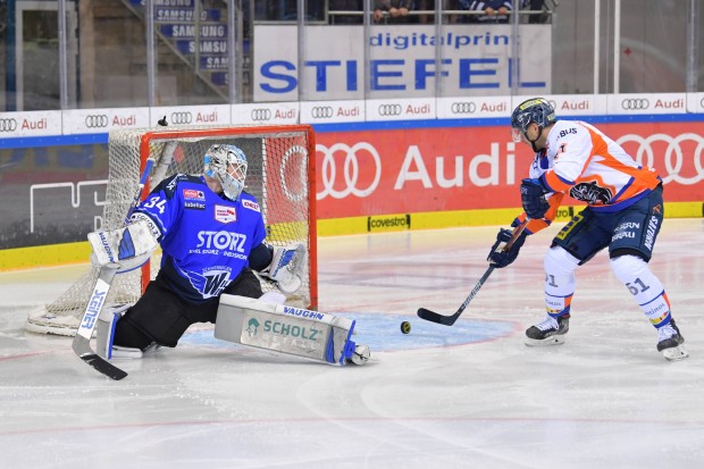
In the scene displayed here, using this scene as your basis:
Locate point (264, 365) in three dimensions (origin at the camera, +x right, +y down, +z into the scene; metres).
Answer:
(-0.38, 0.56, 11.65)

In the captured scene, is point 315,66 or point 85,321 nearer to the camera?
point 85,321

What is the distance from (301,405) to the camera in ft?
33.6

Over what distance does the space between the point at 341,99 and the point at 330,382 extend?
9722 mm

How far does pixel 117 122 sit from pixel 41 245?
1.27 m

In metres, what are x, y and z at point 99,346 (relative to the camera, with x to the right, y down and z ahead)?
(-1.08, 0.48, 11.66)

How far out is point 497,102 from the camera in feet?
69.6

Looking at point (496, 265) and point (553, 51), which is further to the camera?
point (553, 51)

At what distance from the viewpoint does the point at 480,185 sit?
69.6 ft

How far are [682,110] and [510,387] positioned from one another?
37.1 ft

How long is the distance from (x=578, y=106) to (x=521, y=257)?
383cm

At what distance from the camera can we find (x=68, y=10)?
18.3m

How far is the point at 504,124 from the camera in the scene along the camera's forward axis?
21150 millimetres

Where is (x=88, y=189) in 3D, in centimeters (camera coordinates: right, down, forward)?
(-173, -30, 1784)

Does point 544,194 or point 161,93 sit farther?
point 161,93

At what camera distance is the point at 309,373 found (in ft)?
37.0

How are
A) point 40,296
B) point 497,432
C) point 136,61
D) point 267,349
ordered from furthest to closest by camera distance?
point 136,61
point 40,296
point 267,349
point 497,432

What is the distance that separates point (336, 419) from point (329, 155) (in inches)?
404

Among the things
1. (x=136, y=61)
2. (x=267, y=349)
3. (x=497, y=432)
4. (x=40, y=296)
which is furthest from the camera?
(x=136, y=61)

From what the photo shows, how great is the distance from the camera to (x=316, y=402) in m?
10.3

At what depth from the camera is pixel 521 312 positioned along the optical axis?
14277 mm

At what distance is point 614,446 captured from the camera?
912 cm

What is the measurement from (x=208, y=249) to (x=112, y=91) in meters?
7.22
